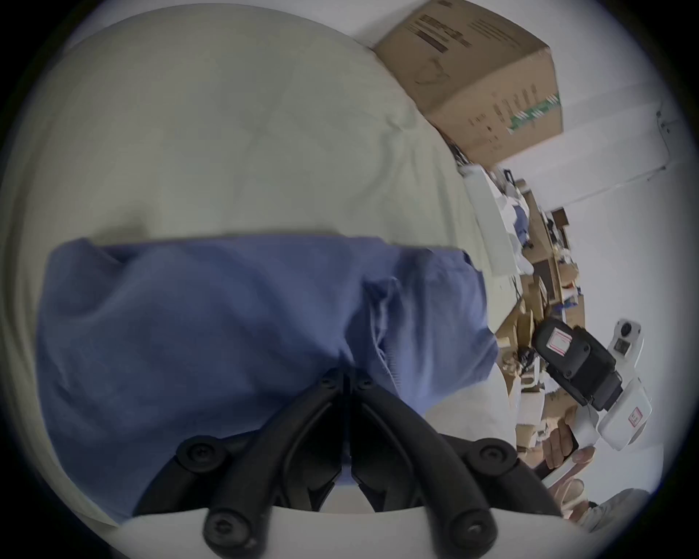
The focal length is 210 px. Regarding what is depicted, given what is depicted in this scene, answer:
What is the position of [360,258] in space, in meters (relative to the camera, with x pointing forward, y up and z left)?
(0.145, 0.015, -0.008)

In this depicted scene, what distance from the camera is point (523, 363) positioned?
0.796m

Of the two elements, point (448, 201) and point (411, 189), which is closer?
point (411, 189)

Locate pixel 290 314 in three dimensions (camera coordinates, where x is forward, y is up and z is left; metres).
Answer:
(0.108, -0.019, 0.032)

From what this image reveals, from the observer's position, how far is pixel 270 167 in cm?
13.7

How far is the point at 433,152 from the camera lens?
35.7 cm

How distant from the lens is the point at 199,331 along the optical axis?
0.086 meters

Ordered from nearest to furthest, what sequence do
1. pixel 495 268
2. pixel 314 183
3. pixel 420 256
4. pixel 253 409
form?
pixel 253 409, pixel 314 183, pixel 420 256, pixel 495 268

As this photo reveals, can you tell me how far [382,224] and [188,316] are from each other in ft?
0.578

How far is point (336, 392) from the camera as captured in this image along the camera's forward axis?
0.082m

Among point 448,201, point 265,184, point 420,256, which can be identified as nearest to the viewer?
point 265,184

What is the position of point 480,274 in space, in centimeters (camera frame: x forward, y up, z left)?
(24.7, 0.7, -17.8)

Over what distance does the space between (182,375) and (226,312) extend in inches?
1.68

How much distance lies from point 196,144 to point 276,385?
175 millimetres

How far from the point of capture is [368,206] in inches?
7.51

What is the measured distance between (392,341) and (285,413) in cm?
8.7

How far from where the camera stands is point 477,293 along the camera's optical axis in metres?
0.229

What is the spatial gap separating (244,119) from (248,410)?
8.61 inches

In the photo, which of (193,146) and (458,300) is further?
(458,300)

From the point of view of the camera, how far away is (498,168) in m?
0.845

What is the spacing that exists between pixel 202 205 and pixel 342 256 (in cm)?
9.8

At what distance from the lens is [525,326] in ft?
2.746

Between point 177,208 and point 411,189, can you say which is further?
point 411,189
